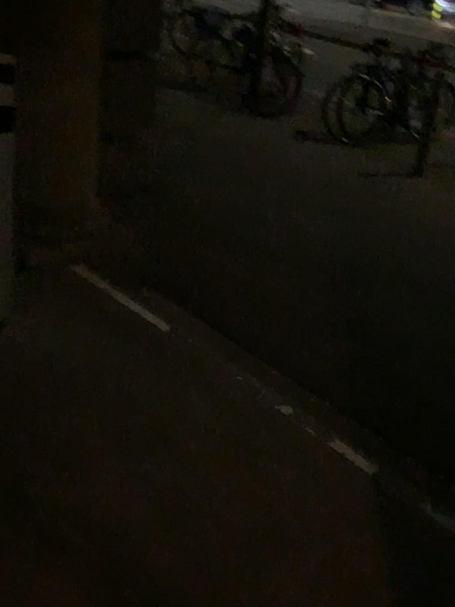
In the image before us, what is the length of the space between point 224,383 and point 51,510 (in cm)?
89

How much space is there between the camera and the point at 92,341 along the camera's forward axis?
292 cm

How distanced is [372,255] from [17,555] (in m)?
3.24

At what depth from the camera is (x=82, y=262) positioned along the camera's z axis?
355 centimetres

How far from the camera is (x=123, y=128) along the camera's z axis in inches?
190

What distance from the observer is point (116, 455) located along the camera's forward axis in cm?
231

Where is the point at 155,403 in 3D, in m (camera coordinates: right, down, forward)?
(-0.25, 0.35, 2.58)

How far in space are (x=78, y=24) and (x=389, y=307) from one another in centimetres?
215

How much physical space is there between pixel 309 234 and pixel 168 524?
3.03 metres

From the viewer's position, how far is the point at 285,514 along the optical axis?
7.12 ft

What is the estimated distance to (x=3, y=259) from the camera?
2692mm

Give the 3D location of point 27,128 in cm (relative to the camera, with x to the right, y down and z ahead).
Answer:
(-93, -81, 336)

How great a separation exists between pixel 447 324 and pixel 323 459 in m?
1.74

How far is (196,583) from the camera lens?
190 cm

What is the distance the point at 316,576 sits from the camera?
197 centimetres

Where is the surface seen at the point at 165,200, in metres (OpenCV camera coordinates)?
(-0.43, -0.70, 4.97)

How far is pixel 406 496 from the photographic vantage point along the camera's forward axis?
7.55ft
